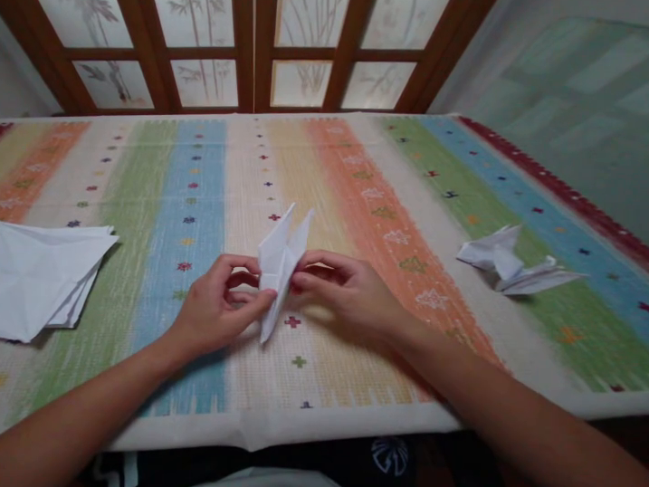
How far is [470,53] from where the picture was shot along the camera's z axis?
73.35 inches

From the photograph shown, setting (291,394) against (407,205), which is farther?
(407,205)

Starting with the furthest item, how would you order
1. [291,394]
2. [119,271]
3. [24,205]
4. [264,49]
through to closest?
[264,49], [24,205], [119,271], [291,394]

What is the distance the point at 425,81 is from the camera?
2077mm

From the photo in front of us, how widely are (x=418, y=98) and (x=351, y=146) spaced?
6.222ft

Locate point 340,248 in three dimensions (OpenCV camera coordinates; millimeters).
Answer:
(20, 11, 461)

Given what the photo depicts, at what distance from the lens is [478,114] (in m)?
2.12

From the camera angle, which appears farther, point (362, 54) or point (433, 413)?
point (362, 54)

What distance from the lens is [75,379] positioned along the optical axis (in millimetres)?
253

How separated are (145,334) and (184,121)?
0.70 metres

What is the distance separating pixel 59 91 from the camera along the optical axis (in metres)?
1.52

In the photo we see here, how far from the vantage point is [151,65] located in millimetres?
1537

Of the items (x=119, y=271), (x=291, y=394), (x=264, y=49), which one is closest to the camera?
(x=291, y=394)

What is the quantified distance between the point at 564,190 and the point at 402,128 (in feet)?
1.25

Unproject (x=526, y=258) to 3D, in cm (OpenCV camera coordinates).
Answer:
(29.8, 3.3, 52.7)

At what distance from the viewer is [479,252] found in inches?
19.12

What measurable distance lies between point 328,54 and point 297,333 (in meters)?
2.23

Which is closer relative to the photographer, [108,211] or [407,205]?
[108,211]

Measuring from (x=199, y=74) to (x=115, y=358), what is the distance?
2.23 m

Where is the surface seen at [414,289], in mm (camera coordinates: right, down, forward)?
(119, 87, 442)

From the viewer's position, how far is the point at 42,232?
34.5 centimetres

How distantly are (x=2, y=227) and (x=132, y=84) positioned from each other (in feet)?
6.52

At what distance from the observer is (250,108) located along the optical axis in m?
2.03
